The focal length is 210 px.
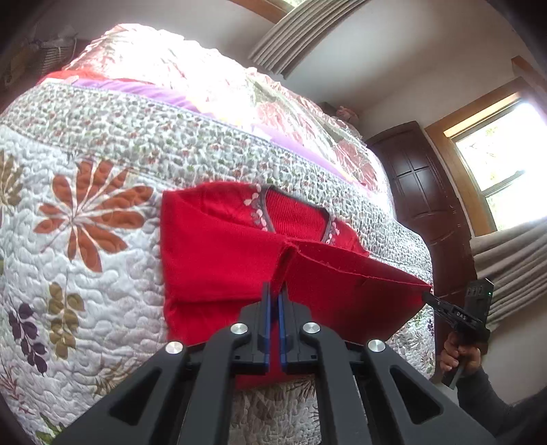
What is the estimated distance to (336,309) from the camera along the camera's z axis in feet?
0.505

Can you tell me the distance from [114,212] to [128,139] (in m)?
0.125

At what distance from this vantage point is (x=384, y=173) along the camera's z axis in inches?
50.52

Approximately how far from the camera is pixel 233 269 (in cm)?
31.4

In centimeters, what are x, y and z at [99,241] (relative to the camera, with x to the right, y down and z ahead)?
(-22.7, 1.1, 20.2)

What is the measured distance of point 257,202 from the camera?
0.370 m

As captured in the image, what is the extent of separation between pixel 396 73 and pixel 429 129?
2.224 feet

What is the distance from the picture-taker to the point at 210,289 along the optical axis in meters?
0.282

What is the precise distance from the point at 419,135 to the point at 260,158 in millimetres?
1647

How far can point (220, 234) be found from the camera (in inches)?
12.48

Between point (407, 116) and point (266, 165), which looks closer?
point (266, 165)

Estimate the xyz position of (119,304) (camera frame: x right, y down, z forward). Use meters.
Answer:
(-0.194, 0.090, 0.199)

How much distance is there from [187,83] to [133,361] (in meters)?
0.953

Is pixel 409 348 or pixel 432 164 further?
pixel 432 164

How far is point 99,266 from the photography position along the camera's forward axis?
0.195 meters

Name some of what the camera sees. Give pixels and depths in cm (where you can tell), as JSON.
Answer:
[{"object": "floral quilt", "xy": [85, 274]}, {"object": "red sweater", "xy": [212, 260], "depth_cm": 29.9}]

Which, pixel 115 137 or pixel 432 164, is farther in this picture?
pixel 432 164

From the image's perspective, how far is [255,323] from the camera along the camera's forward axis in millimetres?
82
